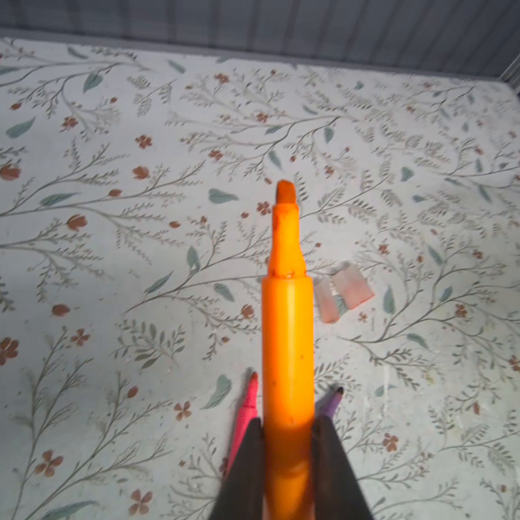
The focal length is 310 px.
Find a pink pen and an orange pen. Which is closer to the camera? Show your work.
Pink pen: pixel (248, 407), depth ≈ 23.5 cm
Orange pen: pixel (288, 368), depth ≈ 8.5 cm
Depths: 8.5 < 23.5
Answer: orange pen
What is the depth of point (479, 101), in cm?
57.9
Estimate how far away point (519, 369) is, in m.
0.334
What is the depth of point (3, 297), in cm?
23.1
